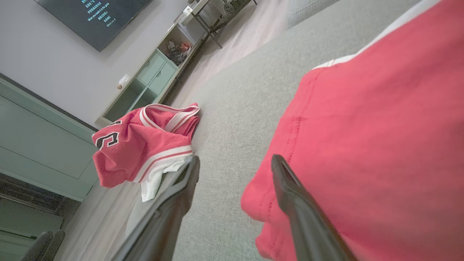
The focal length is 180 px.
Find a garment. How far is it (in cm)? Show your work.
Position in the image: (142, 143)
Edge pixels: (145, 106), (147, 200)
Apparent size = sqrt((147 - 145)**2 + (200 - 106)**2) = 94 px
Real size ~ 17.3 cm
Depth = focal length * real size / apparent size = 180 * 17.3 / 94 = 33.1 cm
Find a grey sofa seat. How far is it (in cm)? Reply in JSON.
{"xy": [244, 97], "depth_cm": 27.6}
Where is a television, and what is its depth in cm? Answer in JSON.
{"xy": [97, 18], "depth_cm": 188.5}
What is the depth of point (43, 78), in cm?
162.8
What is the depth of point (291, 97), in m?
0.201
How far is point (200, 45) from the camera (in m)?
2.840
